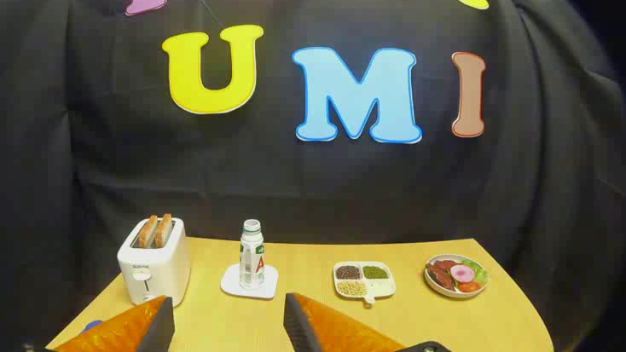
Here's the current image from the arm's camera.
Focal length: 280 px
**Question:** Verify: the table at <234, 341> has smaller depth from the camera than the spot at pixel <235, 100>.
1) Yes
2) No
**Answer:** 1) Yes

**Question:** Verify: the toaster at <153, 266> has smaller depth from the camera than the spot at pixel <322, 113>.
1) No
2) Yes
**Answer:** 2) Yes

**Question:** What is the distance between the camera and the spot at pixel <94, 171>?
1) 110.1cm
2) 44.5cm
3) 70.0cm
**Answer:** 3) 70.0cm

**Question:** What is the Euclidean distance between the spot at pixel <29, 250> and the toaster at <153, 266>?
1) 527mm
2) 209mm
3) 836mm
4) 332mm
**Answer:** 1) 527mm

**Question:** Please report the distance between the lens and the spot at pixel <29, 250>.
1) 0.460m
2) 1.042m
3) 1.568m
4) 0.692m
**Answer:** 1) 0.460m

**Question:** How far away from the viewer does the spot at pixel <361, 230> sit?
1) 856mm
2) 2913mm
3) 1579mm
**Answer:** 1) 856mm

